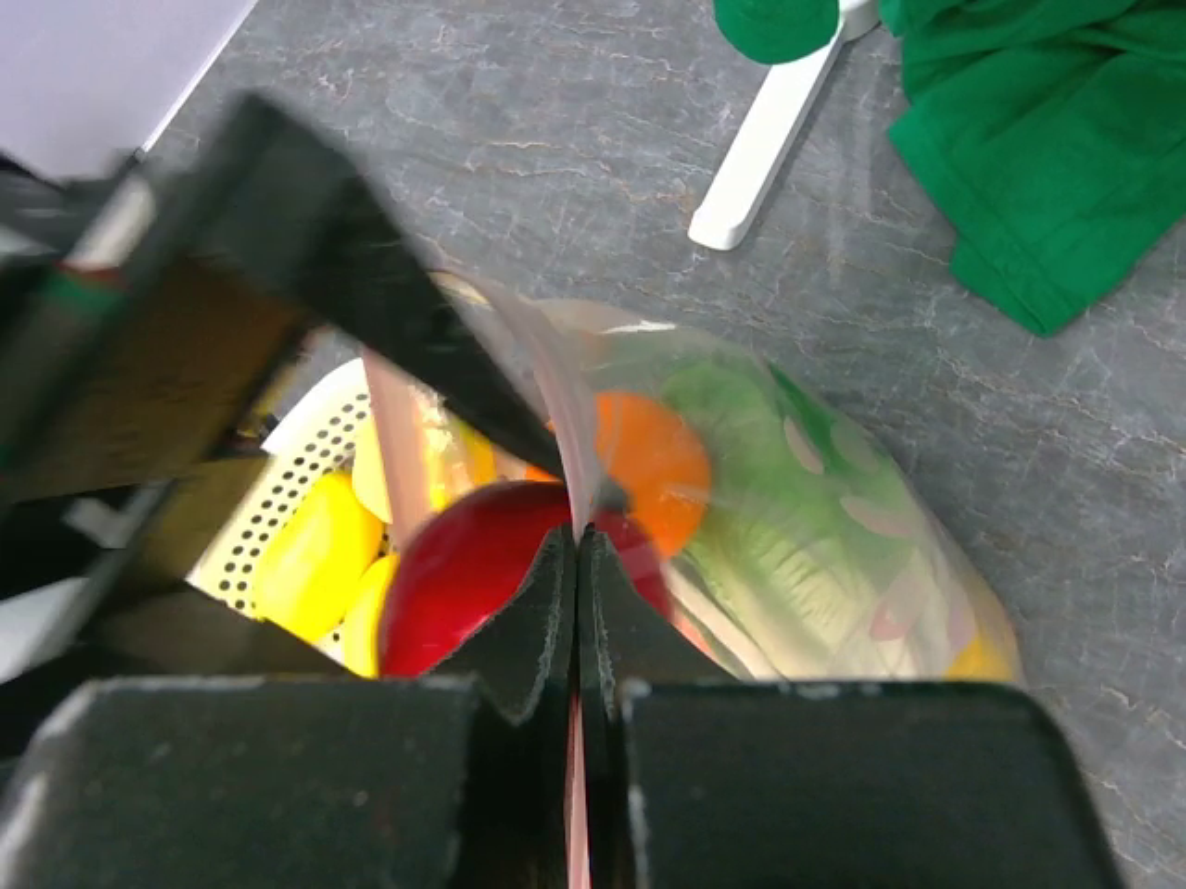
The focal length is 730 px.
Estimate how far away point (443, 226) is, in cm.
53.5
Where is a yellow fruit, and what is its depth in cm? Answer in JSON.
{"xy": [310, 569], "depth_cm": 45.1}
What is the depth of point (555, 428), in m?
0.148
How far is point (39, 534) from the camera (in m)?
0.129
